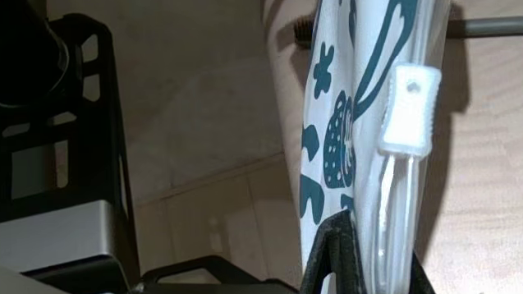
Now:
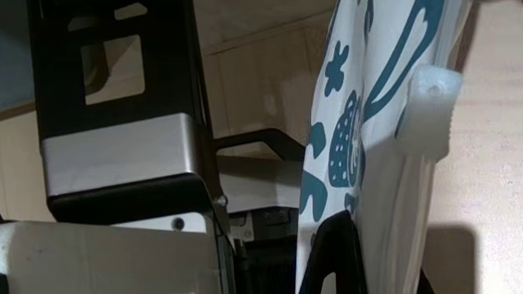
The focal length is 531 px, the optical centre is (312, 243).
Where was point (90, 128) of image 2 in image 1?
[10, 219]
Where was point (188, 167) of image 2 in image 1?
[104, 250]
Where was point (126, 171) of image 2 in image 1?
[40, 256]
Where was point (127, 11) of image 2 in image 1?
[58, 119]
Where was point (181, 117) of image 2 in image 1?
[101, 203]
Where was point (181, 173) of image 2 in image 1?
[97, 256]
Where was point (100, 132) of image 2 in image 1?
[19, 223]
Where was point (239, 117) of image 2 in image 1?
[185, 254]
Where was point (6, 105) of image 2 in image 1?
out of view
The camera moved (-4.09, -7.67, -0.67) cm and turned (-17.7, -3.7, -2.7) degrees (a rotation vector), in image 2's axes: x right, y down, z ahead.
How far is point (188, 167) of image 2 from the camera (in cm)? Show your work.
Same point in image 1: (104, 250)
Lens distortion: small
Corrected for the turn = (104, 250) rotated by (17.7, 3.7, 2.7) degrees = (138, 74)
Parallax in y = 74 - 167 = -93 px
Pixels from centre = 74 - 243 = -169 px
Depth = (focal length * move down - pixels from centre * move ahead) / parallax = (531 * (-7.67) - (-169) * (-0.67)) / (-93) = (-4072.77 - 113.23) / (-93) = -4186 / (-93) = 45.0 cm
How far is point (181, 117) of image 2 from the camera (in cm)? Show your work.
Same point in image 1: (101, 203)
Lens distortion: small
Corrected for the turn = (101, 203) rotated by (17.7, 3.7, 2.7) degrees = (132, 22)
Parallax in y = 22 - 117 = -95 px
Pixels from centre = 22 - 243 = -221 px
Depth = (focal length * move down - pixels from centre * move ahead) / parallax = (531 * (-7.67) - (-221) * (-0.67)) / (-95) = (-4072.77 - 148.07) / (-95) = -4220.84 / (-95) = 44.4 cm
